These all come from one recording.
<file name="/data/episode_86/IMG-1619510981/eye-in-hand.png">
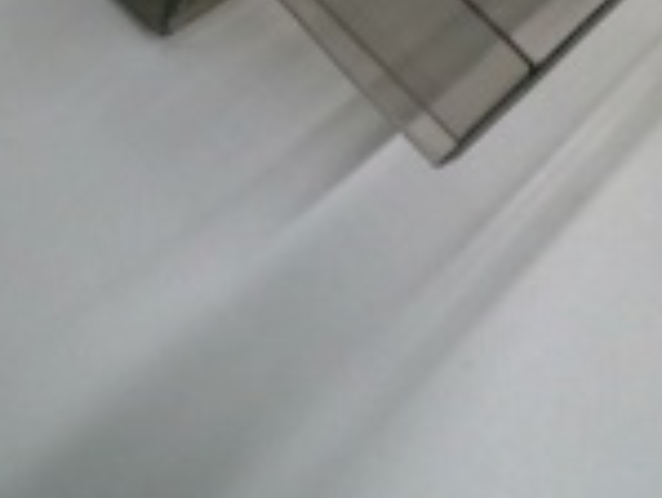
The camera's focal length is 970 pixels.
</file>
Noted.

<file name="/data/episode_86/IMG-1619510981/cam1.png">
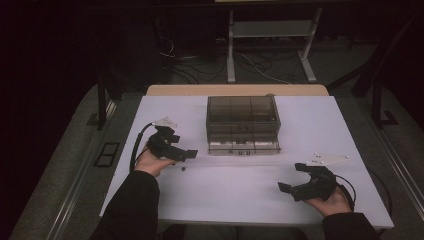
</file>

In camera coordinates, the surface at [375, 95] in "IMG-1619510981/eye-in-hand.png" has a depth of 175 mm.
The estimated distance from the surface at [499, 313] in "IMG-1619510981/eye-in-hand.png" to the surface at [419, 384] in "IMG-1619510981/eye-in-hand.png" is 25 mm.
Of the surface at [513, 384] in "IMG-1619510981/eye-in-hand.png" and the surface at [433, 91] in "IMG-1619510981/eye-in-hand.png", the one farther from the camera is the surface at [513, 384] in "IMG-1619510981/eye-in-hand.png".
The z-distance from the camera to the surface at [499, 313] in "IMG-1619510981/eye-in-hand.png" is 209 mm.
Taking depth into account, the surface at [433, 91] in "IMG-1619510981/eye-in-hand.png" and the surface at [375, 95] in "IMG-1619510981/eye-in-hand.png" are 14 mm apart.
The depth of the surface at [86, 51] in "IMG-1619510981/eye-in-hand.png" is 201 mm.
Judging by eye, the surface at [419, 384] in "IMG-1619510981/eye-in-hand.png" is 198 mm from the camera.
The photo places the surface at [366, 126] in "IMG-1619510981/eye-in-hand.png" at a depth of 217 mm.
